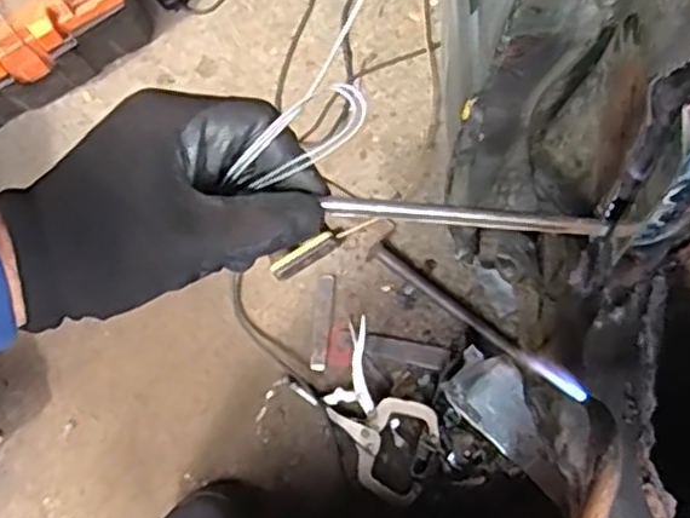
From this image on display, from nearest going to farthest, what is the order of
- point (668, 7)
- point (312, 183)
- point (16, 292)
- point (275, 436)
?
point (668, 7) < point (16, 292) < point (312, 183) < point (275, 436)

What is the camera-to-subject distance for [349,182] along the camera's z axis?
1290 millimetres

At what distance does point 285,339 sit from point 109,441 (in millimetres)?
318

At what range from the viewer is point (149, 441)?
4.031 feet

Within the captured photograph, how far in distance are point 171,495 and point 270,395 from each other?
21.5 centimetres

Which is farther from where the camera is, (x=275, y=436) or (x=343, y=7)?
(x=343, y=7)

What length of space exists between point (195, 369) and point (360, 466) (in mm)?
304

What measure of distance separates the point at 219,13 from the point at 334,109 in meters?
0.278

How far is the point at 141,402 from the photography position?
1240mm

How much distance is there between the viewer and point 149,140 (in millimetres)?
338

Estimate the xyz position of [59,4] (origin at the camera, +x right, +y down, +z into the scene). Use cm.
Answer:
(-42.0, -37.6, 119.5)

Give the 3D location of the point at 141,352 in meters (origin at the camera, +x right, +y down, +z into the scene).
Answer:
(-0.323, 0.150, 1.250)

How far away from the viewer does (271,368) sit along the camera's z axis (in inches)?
48.31

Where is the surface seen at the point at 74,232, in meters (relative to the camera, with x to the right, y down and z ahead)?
(-0.112, -0.011, 0.330)

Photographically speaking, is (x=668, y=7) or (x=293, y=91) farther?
(x=293, y=91)

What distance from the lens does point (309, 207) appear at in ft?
1.183

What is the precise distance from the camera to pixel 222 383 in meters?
1.236

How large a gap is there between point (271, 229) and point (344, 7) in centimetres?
109.0

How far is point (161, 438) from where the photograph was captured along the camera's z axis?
1.227 m

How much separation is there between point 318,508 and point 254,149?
91.9cm

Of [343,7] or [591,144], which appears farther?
[343,7]

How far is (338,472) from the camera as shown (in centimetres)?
117.8

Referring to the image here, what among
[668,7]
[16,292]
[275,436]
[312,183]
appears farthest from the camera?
[275,436]
